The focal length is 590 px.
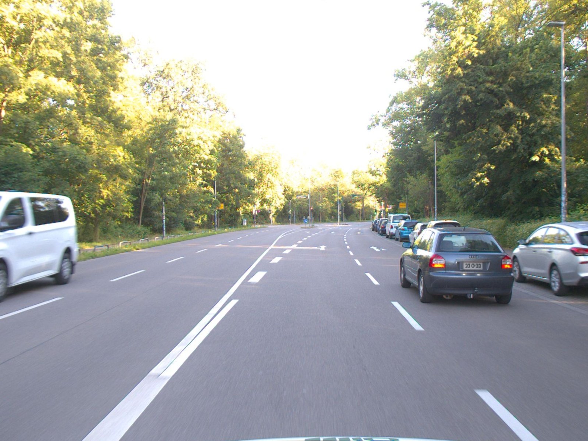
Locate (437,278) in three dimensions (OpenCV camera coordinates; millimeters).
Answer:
(2507, 965, 10288)

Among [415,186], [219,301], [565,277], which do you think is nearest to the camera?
[219,301]

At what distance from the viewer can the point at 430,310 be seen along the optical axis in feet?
32.9

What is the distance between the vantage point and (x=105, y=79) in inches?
1271

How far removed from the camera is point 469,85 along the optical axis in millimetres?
29246

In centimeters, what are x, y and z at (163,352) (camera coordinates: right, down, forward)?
(-147, 142, 677)

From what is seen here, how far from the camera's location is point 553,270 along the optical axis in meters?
12.6

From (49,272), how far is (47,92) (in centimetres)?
1577

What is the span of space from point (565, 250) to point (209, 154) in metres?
63.2

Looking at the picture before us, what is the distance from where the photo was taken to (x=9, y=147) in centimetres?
2576

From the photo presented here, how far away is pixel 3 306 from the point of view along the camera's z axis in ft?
33.4

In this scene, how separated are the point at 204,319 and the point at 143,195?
3994 centimetres

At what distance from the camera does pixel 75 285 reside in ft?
43.8

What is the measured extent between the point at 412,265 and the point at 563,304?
3.03 m

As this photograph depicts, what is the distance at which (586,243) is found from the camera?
11.5 metres

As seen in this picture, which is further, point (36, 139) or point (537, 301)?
point (36, 139)

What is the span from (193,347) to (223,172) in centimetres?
7296

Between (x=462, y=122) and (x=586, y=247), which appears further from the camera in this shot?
(x=462, y=122)

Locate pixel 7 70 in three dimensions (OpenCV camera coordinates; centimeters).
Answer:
(-1218, -610, 2585)

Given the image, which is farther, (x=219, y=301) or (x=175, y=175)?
(x=175, y=175)

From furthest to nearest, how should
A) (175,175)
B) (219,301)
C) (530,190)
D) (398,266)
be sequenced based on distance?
(175,175), (530,190), (398,266), (219,301)

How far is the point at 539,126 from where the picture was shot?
29.1 meters

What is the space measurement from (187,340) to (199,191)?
63090mm
